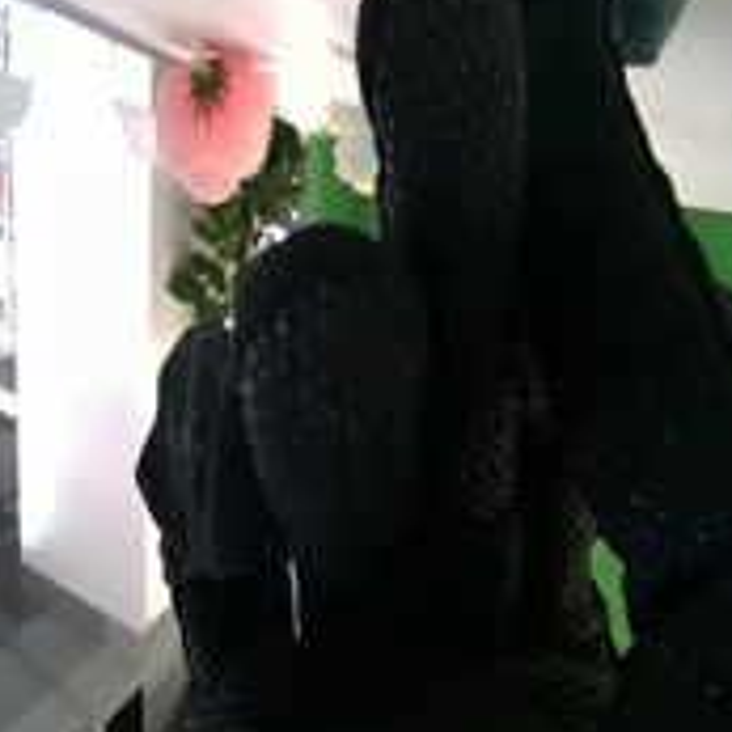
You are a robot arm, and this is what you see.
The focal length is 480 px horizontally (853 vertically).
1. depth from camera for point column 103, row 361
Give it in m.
2.82
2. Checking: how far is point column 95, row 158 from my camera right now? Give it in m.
2.71
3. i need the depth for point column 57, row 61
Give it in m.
2.72
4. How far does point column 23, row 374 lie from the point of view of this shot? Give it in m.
3.01
